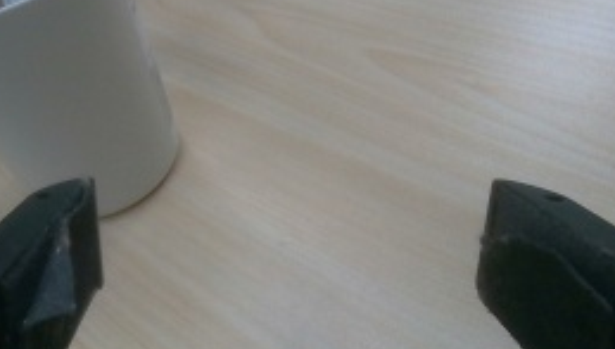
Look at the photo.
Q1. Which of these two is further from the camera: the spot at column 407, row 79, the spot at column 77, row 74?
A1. The spot at column 407, row 79.

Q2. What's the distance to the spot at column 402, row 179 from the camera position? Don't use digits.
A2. Twenty centimetres.

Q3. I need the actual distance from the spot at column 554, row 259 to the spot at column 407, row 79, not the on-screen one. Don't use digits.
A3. Seventeen centimetres.

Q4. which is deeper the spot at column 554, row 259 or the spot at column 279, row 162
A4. The spot at column 279, row 162.

